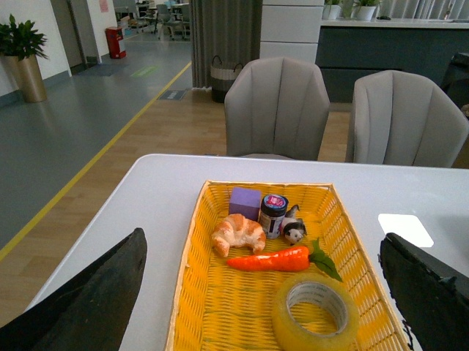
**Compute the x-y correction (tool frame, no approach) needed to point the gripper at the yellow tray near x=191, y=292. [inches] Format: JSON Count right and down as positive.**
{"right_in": -2.7, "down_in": 10.7}

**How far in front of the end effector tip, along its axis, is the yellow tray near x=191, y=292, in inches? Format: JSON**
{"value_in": 7.7}

